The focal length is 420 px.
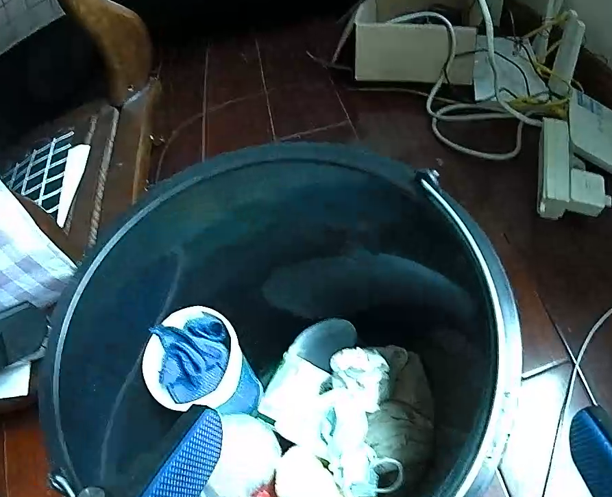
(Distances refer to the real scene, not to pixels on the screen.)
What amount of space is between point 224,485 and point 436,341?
17.1cm

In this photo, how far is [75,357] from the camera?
0.206 m

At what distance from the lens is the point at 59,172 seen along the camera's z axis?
0.574 meters

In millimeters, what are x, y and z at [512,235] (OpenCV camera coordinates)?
(246, -19, 462)

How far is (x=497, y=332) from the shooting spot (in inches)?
6.22

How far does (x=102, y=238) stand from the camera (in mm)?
234

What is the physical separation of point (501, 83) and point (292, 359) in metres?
0.549

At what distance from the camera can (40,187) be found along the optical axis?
1.845ft

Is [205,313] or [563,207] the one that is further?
[563,207]

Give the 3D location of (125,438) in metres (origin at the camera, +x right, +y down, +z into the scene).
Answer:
(-0.116, 0.110, 0.222)

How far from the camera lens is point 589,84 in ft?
1.921

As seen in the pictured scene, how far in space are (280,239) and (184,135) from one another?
0.480 m

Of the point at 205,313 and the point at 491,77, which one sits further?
the point at 491,77

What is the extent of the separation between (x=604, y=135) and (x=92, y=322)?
65.3cm

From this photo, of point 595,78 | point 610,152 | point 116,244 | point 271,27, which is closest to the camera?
point 116,244

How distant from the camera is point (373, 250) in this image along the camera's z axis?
282mm

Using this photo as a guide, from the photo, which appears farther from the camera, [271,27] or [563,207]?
[271,27]

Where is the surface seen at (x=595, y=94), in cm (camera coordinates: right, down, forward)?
(48.5, -28.9, 57.5)

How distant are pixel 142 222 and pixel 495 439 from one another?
0.220 metres

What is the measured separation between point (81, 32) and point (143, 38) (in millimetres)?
110

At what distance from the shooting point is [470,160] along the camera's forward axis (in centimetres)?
54.3

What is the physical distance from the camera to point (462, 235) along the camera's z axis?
19.0 cm

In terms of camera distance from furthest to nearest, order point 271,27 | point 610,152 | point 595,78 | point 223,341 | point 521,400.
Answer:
1. point 271,27
2. point 595,78
3. point 610,152
4. point 521,400
5. point 223,341
